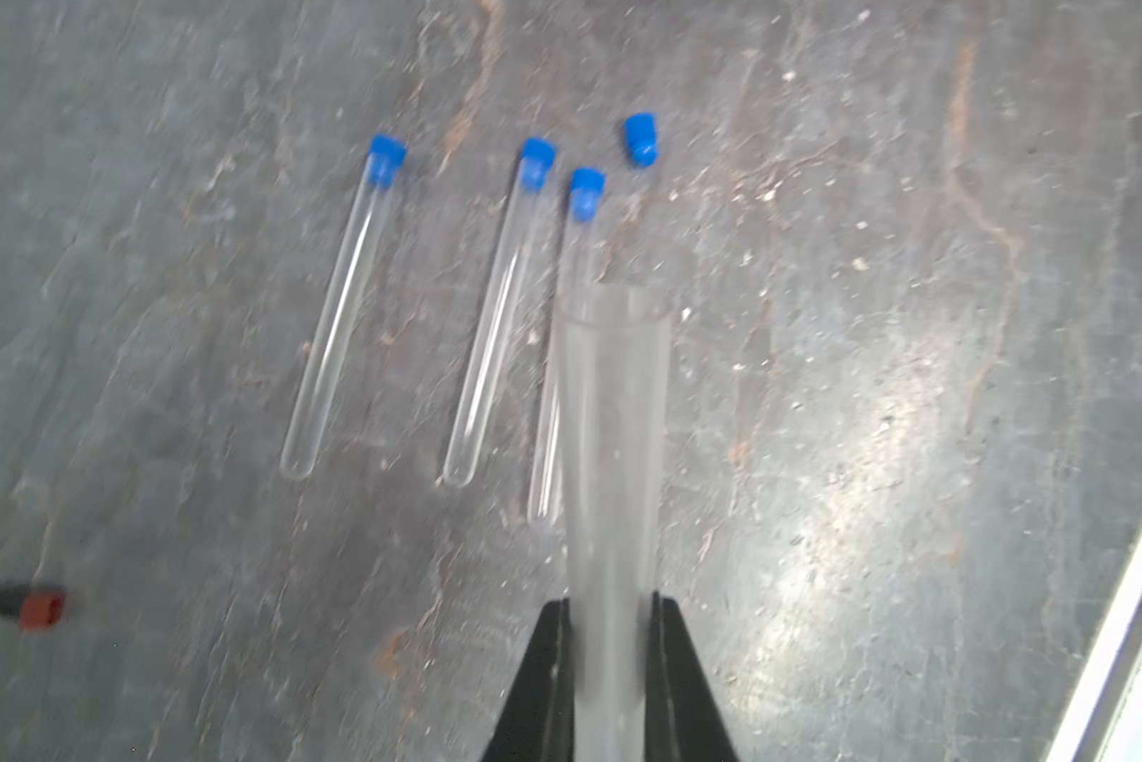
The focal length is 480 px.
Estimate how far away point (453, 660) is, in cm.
21.3
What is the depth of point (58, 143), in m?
0.259
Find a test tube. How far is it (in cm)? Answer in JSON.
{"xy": [375, 200], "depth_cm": 24.7}
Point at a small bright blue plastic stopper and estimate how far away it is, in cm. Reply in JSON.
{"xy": [588, 179], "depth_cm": 23.3}
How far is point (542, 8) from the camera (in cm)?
26.2
